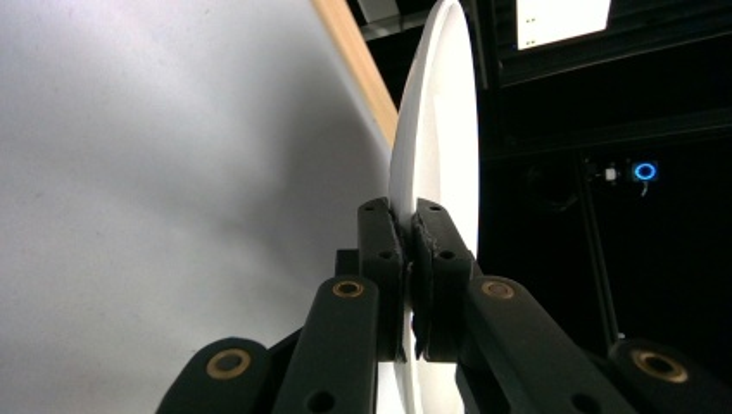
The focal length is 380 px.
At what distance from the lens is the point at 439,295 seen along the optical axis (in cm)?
8.0

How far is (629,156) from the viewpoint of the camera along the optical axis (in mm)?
1329

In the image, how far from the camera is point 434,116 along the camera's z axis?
21.8cm

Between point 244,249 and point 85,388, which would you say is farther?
point 244,249

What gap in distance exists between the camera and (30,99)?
7.5cm

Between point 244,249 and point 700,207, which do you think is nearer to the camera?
point 244,249

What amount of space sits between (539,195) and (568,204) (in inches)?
4.10

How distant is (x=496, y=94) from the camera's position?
1445mm

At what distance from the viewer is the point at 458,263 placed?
0.080 metres

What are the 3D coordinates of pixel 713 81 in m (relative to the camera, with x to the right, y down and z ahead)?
(1.149, -0.415, 1.231)

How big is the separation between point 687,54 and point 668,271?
0.753 metres

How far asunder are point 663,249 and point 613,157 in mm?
351

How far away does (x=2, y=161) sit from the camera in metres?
0.071

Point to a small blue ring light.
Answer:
(643, 171)

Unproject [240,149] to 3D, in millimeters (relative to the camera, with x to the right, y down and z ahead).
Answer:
(-45, -21, 134)

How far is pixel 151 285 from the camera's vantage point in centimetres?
9.8

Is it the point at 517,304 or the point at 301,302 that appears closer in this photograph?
the point at 517,304

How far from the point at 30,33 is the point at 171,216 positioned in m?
0.050
